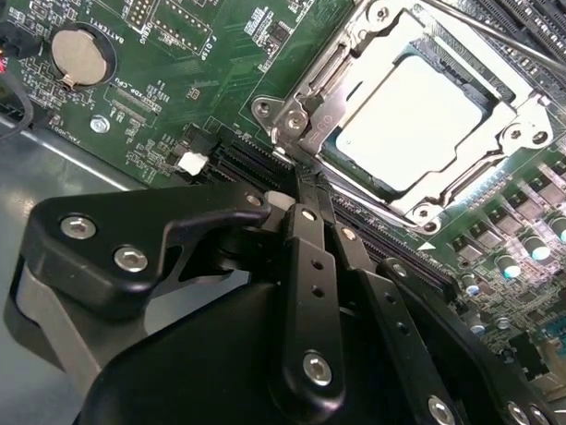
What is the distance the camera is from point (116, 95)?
14.5 centimetres

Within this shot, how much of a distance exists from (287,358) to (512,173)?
13.8cm

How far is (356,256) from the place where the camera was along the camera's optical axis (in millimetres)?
114

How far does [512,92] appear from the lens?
0.439ft

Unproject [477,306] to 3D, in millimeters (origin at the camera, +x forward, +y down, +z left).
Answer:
(200, 51, -106)

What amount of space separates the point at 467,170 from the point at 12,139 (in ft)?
0.60

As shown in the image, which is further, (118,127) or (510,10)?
(118,127)

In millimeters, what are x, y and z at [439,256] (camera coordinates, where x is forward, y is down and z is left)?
(182, 22, -77)

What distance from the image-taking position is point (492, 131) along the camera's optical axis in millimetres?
137

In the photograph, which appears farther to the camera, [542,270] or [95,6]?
[542,270]

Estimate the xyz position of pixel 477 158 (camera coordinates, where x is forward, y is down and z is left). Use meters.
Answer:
(0.145, -0.021, -0.077)

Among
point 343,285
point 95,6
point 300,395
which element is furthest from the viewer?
point 95,6

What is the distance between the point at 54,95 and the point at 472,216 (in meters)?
0.19

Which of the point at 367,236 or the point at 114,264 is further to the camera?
the point at 367,236

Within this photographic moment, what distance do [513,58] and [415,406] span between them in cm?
12.3

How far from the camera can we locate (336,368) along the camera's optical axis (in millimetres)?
65

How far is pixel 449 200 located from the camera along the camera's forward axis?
0.517 ft

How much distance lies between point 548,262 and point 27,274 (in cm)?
21.0

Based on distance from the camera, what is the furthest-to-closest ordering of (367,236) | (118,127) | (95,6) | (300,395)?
(367,236)
(118,127)
(95,6)
(300,395)

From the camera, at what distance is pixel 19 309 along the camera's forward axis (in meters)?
0.07

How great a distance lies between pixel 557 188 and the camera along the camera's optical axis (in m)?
0.15

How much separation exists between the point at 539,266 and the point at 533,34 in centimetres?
11.4

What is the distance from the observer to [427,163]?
0.15 m
